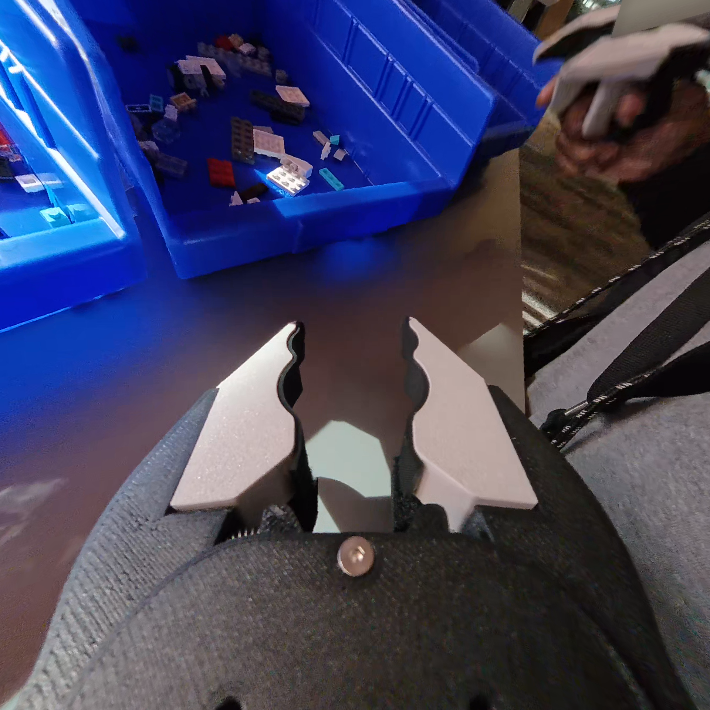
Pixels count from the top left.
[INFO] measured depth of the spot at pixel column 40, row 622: 100 millimeters
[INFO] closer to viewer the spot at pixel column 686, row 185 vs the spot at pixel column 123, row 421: the spot at pixel column 123, row 421
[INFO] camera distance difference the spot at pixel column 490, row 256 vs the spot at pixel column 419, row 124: 74 millimeters
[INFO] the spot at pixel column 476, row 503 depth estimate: 62 millimeters
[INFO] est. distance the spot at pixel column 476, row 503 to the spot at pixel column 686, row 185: 422 millimeters
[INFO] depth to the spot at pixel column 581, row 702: 37 millimeters
